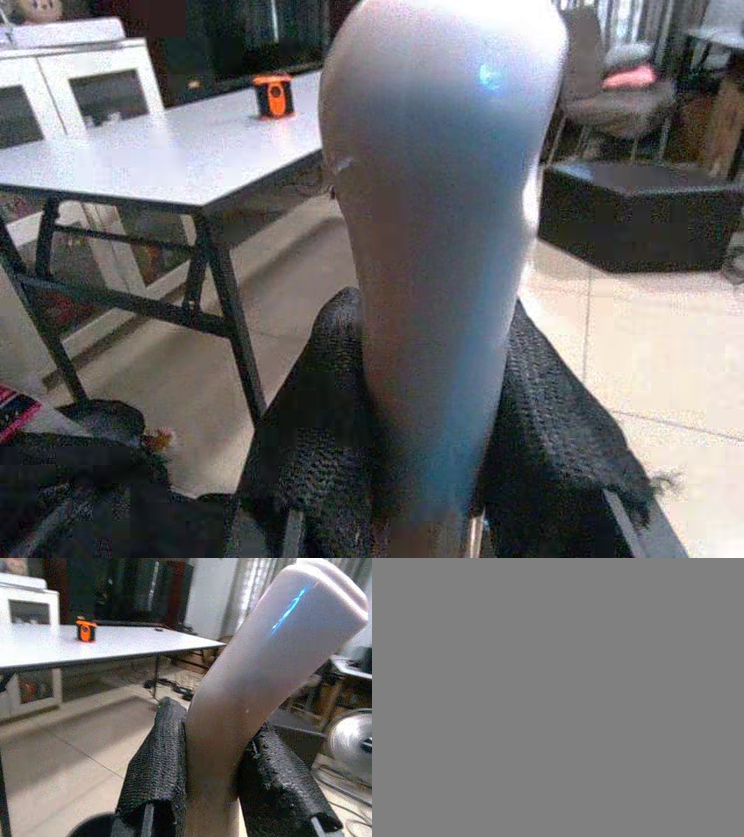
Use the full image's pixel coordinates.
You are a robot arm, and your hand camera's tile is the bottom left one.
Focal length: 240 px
<question>If I'm looking through this camera, how far away is the fan at (349, 738), in metres? Digits only.</question>
<answer>1.246</answer>
<question>If I'm looking through this camera, how far away is the surface at (265, 743), in metres? Digits only.</question>
<answer>0.067</answer>
<question>If I'm looking through this camera, how far away is the surface at (88, 626), in metres? Digits only.</question>
<answer>0.956</answer>
<question>If I'm looking through this camera, how far away is the surface at (342, 579), in metres? Digits only.</question>
<answer>0.063</answer>
